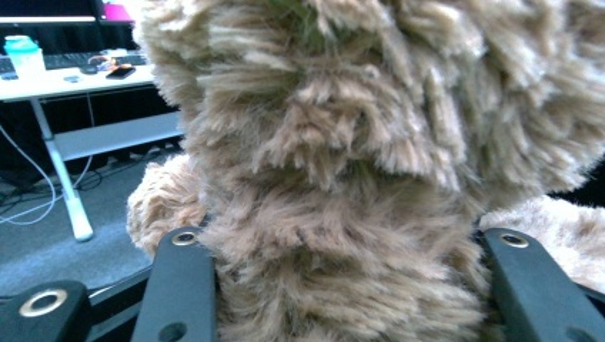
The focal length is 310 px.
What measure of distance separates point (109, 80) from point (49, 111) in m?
0.519

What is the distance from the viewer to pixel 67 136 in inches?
62.22

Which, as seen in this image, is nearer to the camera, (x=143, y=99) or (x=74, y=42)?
(x=74, y=42)

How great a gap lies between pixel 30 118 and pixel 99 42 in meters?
0.505

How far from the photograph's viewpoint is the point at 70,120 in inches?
61.91

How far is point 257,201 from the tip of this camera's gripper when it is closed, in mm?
50

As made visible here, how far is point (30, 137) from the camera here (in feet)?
5.085

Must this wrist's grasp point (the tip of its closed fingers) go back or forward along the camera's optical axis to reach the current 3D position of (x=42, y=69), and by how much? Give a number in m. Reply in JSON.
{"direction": "forward", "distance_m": 1.025}

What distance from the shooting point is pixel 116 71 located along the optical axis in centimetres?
131.8

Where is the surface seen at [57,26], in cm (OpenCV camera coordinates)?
(-114.0, -67.6, 143.1)

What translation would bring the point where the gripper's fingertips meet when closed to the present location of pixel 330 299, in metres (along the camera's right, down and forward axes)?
(-0.004, 0.019, -0.049)

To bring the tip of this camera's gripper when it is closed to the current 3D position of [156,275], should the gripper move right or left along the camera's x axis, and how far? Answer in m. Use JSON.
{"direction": "left", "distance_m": 0.041}

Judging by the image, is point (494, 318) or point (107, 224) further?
point (107, 224)

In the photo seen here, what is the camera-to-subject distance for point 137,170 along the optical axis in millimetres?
2023

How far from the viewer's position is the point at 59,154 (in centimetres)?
155.1

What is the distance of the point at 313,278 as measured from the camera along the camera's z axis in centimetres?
6.6

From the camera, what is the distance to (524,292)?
60 mm

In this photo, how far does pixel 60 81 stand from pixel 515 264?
4.981ft

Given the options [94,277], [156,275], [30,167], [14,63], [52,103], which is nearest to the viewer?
[156,275]

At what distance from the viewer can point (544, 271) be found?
2.57 inches

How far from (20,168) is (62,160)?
0.278 meters

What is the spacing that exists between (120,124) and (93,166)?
1.250 ft

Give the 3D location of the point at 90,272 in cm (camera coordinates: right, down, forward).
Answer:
(-90.7, 43.5, 131.4)

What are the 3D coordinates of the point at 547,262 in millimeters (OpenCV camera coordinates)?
(54, 20, 68)

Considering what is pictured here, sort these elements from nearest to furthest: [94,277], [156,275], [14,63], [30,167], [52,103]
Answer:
[156,275] < [14,63] < [94,277] < [52,103] < [30,167]

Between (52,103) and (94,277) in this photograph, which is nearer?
(94,277)

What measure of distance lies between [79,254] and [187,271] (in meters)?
1.689
